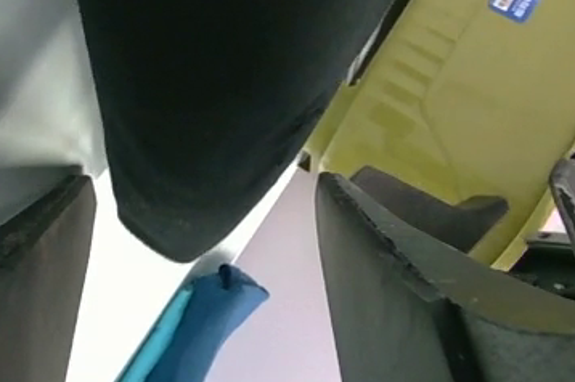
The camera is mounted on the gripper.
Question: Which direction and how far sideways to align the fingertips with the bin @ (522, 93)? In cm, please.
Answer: right by 22.3cm

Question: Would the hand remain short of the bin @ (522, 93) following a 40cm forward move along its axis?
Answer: no

